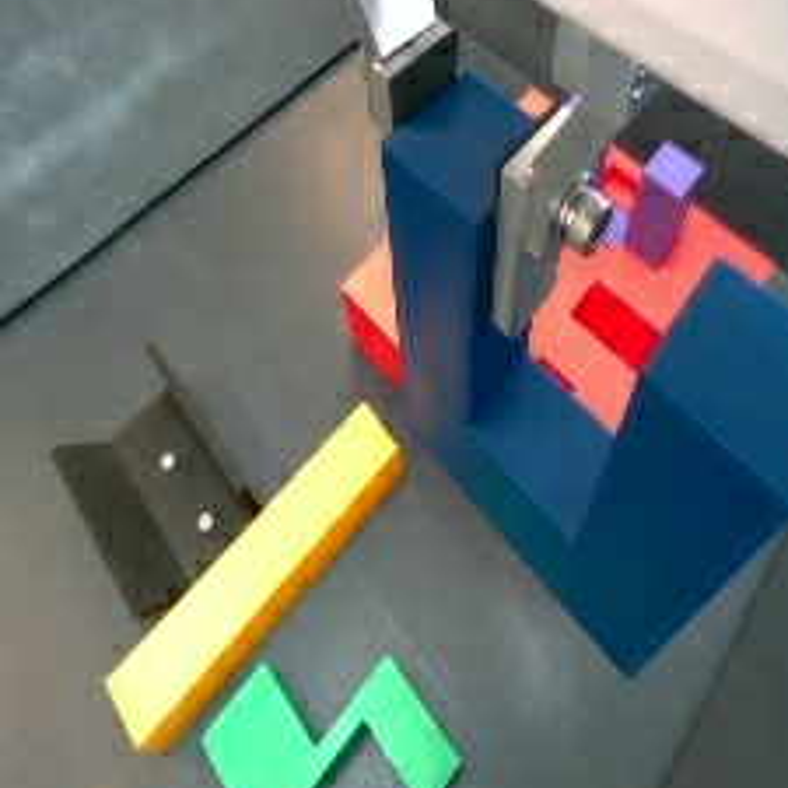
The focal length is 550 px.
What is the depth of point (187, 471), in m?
0.400
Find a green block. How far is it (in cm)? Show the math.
Pixel: (260, 747)
Endpoints: (204, 733), (443, 733)
Apparent span = 443 - 204 = 239 px
Actual span ≈ 13.6 cm
Depth = focal length * actual span / apparent span = 550 * 13.6 / 239 = 31.3 cm
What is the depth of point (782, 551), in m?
0.366
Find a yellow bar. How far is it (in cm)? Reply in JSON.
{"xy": [166, 684], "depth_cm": 31.3}
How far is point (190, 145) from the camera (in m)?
0.527
